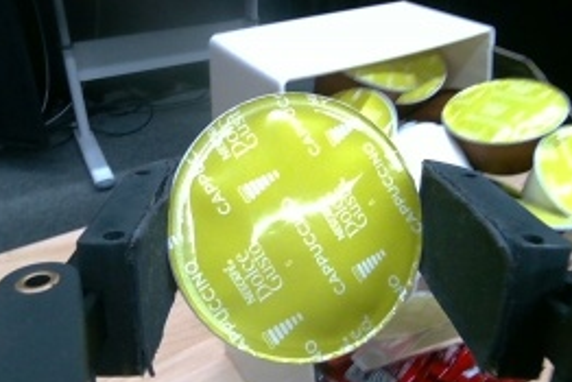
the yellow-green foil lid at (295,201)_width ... 48 millimetres
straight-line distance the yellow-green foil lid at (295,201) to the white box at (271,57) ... 134 millimetres
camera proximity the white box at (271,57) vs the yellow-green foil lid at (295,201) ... The yellow-green foil lid
